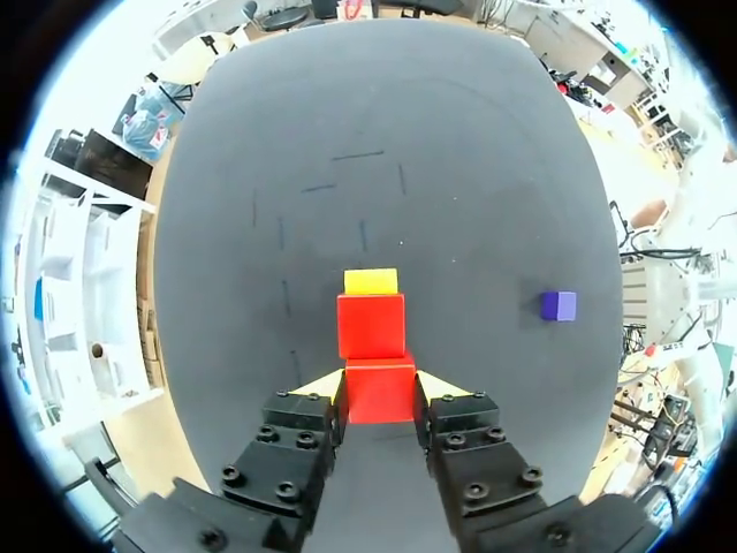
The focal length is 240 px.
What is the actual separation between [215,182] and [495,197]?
33.6 centimetres

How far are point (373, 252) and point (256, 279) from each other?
0.12m

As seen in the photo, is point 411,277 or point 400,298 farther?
point 411,277

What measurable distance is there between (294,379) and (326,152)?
24.5 centimetres

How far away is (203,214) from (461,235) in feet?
0.99

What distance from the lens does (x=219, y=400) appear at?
0.22 metres

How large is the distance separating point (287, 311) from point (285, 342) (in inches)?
1.25

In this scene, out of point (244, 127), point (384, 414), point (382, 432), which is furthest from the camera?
point (244, 127)

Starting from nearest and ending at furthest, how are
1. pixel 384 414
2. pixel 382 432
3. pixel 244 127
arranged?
pixel 384 414 → pixel 382 432 → pixel 244 127

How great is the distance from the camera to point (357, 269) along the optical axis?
0.23 metres

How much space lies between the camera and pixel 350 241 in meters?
0.23

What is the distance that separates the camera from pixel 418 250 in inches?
9.09

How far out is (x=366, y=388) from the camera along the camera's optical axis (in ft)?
0.33

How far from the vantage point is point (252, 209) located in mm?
233

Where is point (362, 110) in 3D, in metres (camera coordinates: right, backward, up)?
(-0.021, -0.241, 0.209)

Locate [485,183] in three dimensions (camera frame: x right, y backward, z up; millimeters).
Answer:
(117, -236, 109)

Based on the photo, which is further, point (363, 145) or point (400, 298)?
point (363, 145)

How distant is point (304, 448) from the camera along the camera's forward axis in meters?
0.06

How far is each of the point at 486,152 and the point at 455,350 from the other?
227mm

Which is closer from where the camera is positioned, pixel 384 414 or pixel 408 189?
pixel 384 414

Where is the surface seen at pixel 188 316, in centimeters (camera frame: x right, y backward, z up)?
(-23.3, -22.6, -4.2)

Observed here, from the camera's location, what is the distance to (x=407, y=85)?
0.800 ft

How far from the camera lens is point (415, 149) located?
9.35 inches
